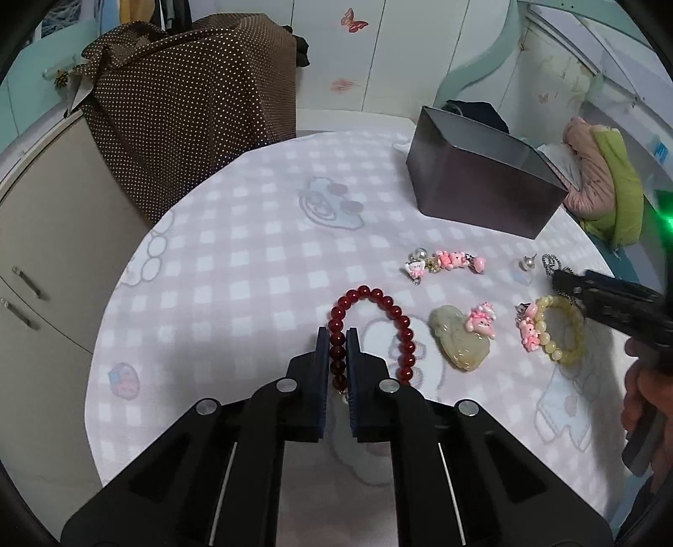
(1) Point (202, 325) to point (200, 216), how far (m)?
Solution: 0.092
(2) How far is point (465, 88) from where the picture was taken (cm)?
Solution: 98.7
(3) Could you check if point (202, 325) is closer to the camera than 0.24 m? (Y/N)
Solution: Y
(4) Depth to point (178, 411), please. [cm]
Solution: 10.0
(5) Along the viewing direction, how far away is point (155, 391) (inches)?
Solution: 4.1
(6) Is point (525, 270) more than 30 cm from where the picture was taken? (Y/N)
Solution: N
